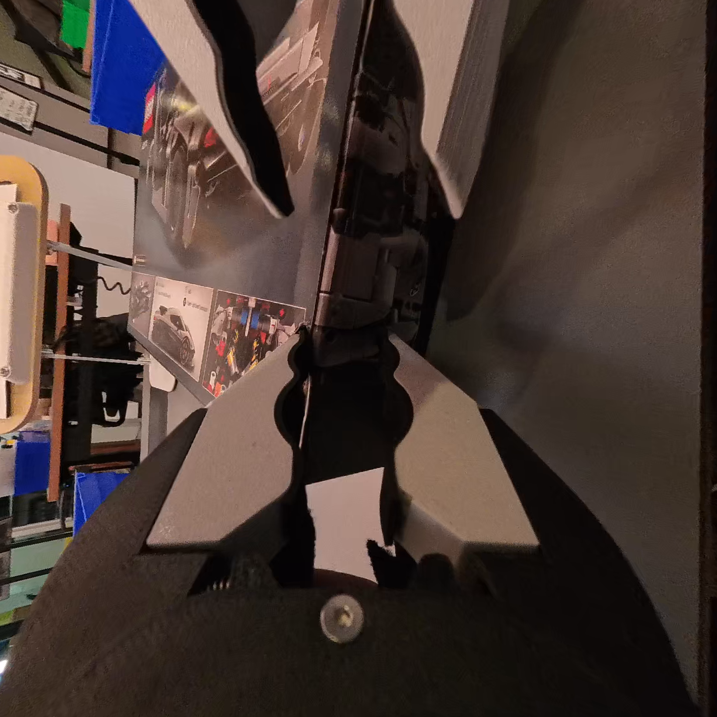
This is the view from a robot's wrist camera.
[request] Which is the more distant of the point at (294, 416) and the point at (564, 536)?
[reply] point at (294, 416)
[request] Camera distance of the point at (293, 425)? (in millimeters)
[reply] 105
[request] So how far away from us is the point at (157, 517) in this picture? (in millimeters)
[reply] 64
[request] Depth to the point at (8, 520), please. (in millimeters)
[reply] 1760
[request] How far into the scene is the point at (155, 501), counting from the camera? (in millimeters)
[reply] 66
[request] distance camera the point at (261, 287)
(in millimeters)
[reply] 166
